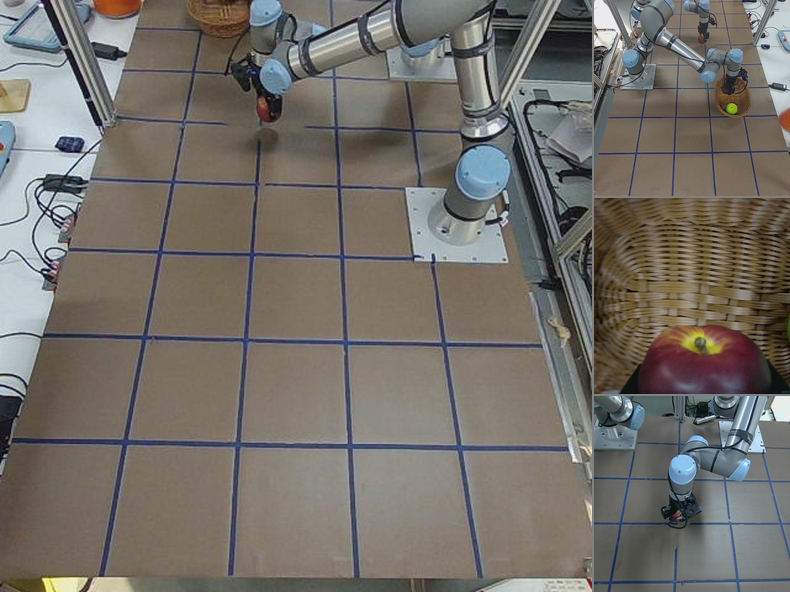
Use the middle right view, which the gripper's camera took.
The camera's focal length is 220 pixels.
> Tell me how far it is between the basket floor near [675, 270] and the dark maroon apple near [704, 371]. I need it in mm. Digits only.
131
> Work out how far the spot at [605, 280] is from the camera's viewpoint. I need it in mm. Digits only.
219
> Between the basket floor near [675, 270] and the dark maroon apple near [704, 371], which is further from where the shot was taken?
basket floor
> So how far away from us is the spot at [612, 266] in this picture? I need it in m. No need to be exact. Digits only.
0.22
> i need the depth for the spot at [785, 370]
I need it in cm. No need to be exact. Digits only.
25
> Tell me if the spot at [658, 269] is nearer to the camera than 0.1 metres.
No
